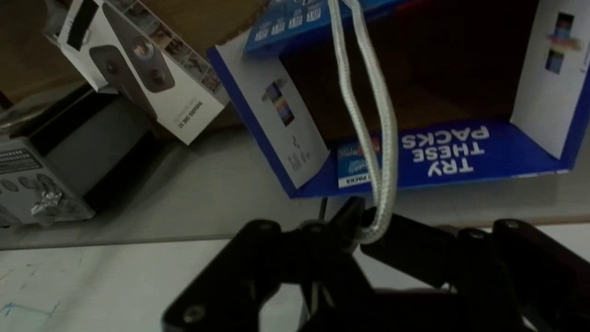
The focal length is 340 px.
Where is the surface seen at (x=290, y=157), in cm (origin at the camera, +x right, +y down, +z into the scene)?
(-0.6, -1.0, 33.3)

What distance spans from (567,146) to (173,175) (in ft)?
1.698

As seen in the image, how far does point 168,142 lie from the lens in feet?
2.138

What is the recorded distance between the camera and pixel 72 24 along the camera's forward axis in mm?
462

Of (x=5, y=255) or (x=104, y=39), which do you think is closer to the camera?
(x=104, y=39)

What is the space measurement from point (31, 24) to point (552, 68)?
70.3cm

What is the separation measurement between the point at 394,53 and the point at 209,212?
318 mm

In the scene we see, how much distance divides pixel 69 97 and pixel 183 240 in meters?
0.278

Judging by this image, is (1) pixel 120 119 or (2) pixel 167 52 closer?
(2) pixel 167 52

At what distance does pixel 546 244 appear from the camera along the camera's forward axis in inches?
4.39

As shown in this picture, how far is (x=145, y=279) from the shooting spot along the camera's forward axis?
39.8cm

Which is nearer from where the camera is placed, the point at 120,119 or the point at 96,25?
the point at 96,25

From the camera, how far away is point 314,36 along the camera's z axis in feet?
0.805

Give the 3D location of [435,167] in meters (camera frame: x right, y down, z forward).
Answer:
(0.127, -0.001, 0.309)

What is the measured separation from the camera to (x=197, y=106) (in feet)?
1.670

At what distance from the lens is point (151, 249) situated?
0.438 m

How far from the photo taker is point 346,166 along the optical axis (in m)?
0.351

